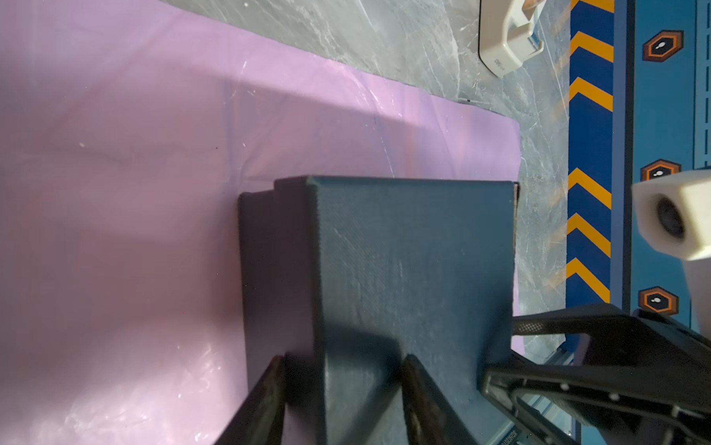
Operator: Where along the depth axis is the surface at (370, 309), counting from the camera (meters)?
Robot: The surface at (370, 309) has a depth from the camera of 0.086 m.
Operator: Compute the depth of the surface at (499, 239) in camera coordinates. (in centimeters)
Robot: From where the picture was taken, the surface at (499, 239) is about 14.5 cm away.
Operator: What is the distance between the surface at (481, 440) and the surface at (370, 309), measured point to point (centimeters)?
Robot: A string stretched from the surface at (481, 440) to the surface at (370, 309) would measure 10.7 cm.
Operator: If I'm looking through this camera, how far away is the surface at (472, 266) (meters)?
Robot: The surface at (472, 266) sits 0.128 m from the camera.
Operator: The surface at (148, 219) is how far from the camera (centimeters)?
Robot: Relative to the camera, the surface at (148, 219) sits at a depth of 10.9 cm.
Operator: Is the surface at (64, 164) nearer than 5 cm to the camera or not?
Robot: No.
